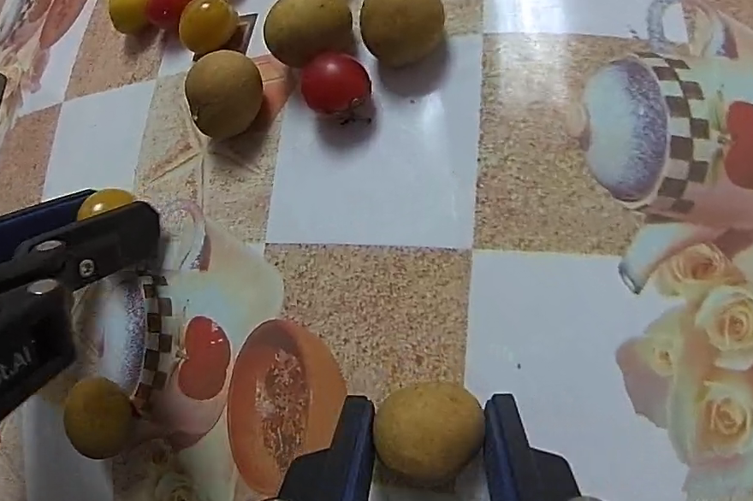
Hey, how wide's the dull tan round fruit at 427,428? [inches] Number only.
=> 0.9
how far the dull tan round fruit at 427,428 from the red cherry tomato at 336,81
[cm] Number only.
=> 9.6
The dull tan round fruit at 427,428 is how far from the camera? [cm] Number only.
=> 10.7
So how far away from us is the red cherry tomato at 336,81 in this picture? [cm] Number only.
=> 13.9
